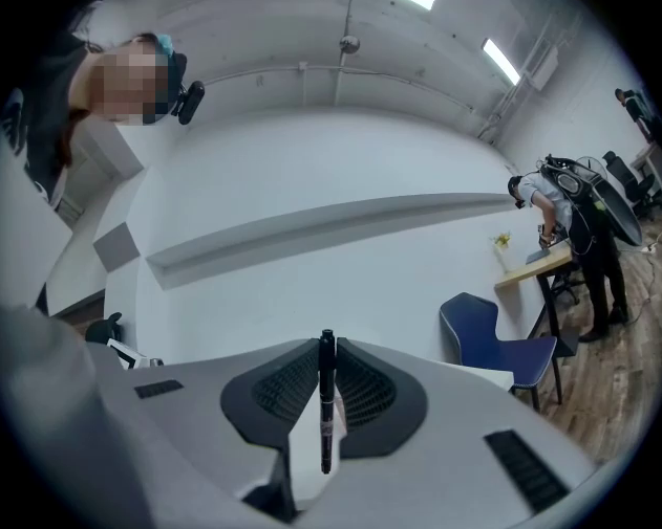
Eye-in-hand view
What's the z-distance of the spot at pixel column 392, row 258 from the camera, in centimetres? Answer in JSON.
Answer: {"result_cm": 91.4}
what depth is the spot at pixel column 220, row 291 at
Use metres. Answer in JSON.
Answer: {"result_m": 0.735}
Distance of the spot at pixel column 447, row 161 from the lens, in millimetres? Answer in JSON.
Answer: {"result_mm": 1216}
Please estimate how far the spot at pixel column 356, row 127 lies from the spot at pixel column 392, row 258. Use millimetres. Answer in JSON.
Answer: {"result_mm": 1331}
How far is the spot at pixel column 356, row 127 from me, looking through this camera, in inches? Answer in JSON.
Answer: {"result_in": 48.3}
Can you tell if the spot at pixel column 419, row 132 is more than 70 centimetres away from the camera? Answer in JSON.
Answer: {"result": true}
